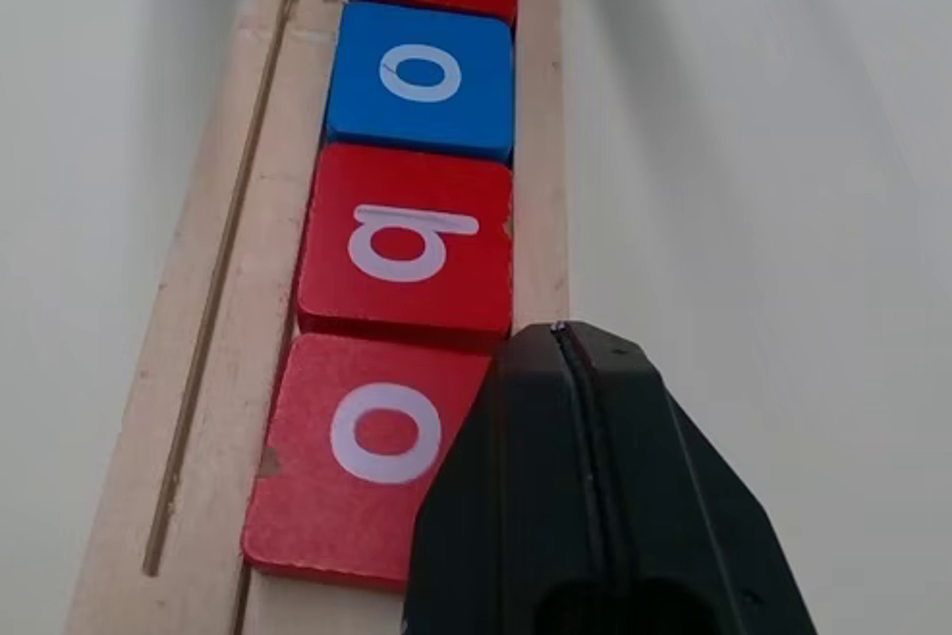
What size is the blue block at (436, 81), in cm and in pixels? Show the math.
Real size ≈ 3.1 cm
Endpoints: (334, 69), (512, 91)
Size in pixels = √((512 − 334)² + (91 − 69)²) = 179 px
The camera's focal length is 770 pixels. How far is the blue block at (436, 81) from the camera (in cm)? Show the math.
Depth = focal length × real size ÷ size in pixels = 770 × 3.1 ÷ 179 = 13.3 cm
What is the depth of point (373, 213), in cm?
11.8
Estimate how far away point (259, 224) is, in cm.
12.0
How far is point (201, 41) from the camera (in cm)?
14.1
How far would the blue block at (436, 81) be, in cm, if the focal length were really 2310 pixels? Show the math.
Depth = focal length × real size ÷ size in pixels = 2310 × 3.1 ÷ 179 = 40.0 cm
